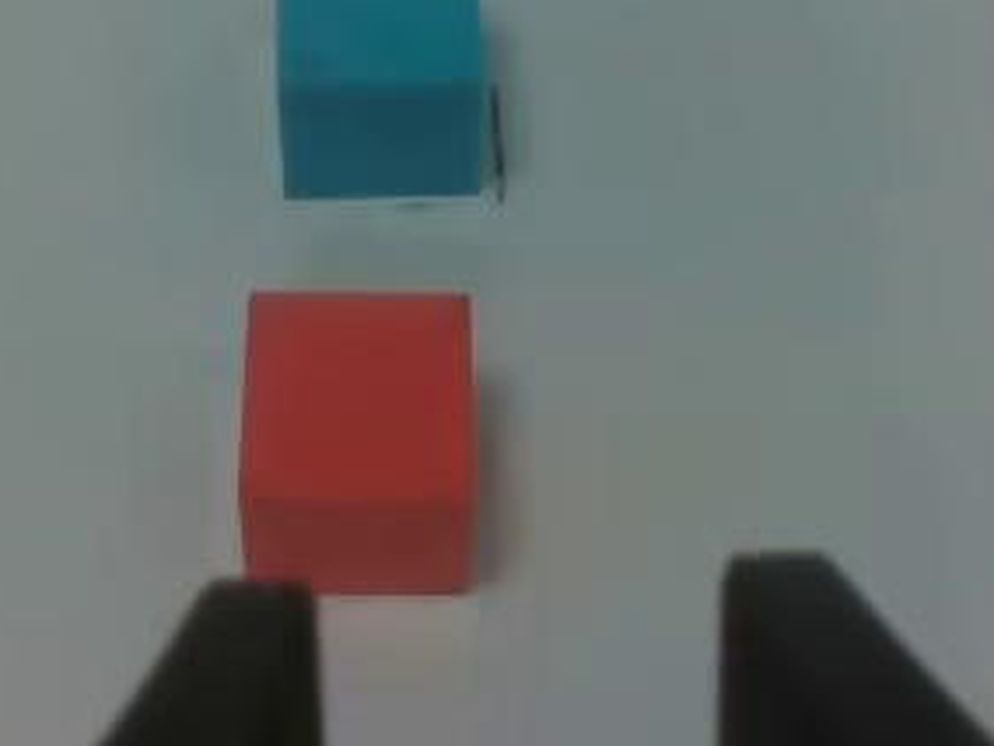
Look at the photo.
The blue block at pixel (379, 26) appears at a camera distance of 0.420 metres.
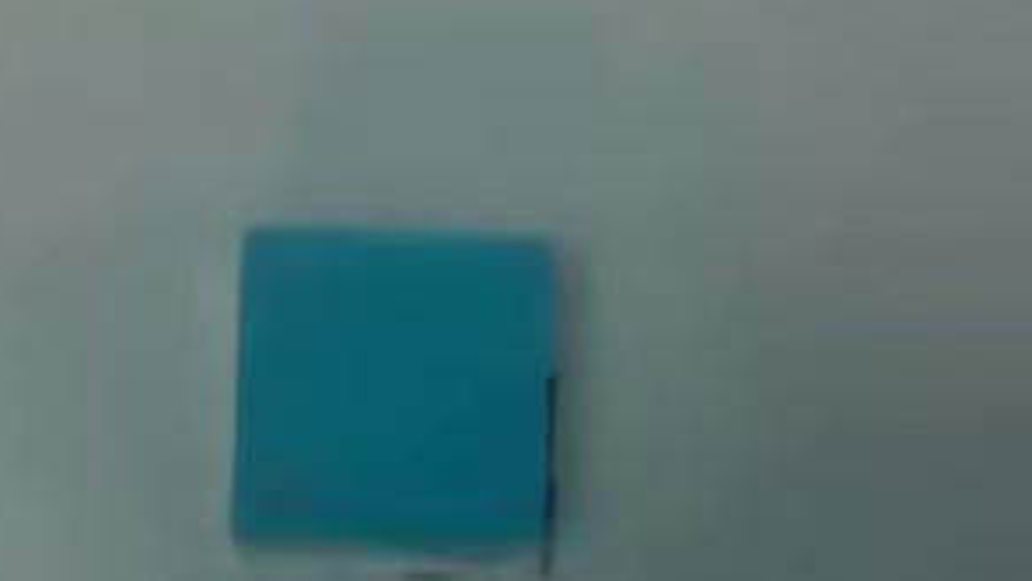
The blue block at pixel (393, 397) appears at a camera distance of 0.281 metres.
